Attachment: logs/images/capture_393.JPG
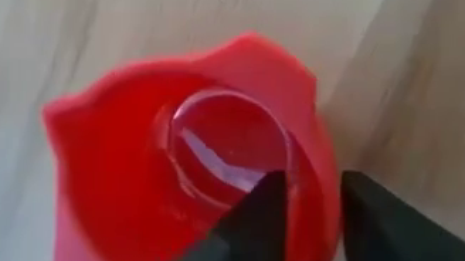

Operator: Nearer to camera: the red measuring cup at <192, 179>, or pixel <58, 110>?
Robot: Pixel <58, 110> is nearer.
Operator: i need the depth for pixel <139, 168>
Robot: Its depth is about 4.5 inches.
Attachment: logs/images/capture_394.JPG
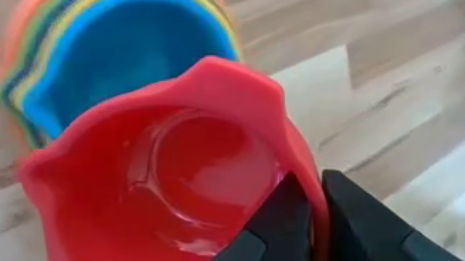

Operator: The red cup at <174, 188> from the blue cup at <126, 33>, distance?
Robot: 2.2 inches
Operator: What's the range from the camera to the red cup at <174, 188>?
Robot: That's 5.0 inches.
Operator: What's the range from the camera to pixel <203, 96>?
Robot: Estimated at 3.8 inches.
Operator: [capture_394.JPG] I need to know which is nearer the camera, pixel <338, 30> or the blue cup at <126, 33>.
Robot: The blue cup at <126, 33>.
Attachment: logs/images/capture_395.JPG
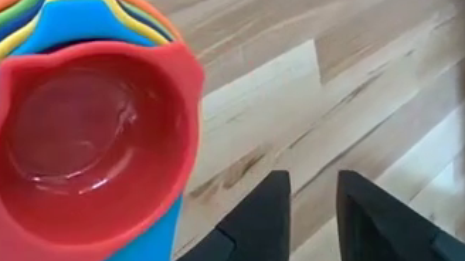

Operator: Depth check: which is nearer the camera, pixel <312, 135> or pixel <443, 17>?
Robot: That would be pixel <312, 135>.
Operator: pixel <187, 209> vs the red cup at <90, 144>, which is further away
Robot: It's pixel <187, 209>.
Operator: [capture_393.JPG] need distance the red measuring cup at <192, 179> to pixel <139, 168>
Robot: 0.6 inches
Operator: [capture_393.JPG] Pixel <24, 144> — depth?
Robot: 5.5 inches from the camera.
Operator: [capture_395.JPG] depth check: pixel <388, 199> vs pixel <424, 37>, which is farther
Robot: That's pixel <424, 37>.
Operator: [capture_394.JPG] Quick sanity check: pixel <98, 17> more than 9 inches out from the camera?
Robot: No.
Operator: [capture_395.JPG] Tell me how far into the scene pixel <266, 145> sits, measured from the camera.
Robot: Roughly 10.6 inches from the viewpoint.
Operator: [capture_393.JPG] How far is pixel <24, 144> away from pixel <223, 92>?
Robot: Straight line: 2.6 inches.
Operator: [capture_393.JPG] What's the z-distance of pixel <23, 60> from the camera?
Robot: Looks like 5.2 inches.
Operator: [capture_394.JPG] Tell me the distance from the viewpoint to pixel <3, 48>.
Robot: Looks like 7.4 inches.
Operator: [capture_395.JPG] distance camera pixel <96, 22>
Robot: The camera is 5.0 inches from pixel <96, 22>.
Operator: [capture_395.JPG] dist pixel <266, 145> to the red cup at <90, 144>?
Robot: It comes to 5.4 inches.
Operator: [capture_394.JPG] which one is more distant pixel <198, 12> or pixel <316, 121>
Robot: I'd go with pixel <316, 121>.
